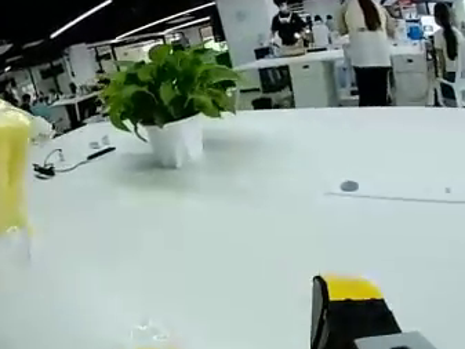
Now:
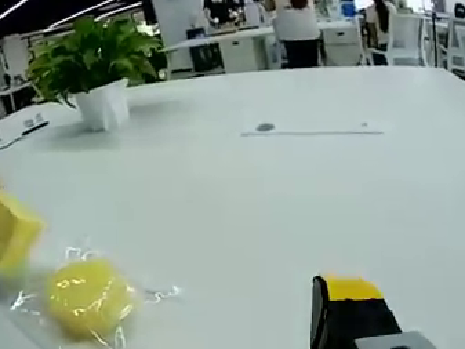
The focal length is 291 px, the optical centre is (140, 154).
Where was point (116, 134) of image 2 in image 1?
[190, 174]
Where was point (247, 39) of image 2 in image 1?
[317, 63]
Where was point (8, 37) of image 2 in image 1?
[75, 46]
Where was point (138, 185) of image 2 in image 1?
[214, 249]
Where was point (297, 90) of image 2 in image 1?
[379, 137]
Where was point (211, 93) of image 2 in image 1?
[290, 134]
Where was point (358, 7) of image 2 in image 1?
[425, 32]
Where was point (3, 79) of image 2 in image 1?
[69, 87]
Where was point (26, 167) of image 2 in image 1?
[90, 202]
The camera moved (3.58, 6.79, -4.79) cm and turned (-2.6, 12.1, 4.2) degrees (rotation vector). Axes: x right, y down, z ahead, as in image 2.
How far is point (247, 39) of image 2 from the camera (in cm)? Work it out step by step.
In image 1: (317, 63)
Lens distortion: too large to triangulate
Depth by eye ≈ 283.1 cm
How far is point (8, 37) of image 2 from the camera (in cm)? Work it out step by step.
In image 1: (75, 46)
Lens distortion: too large to triangulate
Depth by eye ≈ 552.1 cm
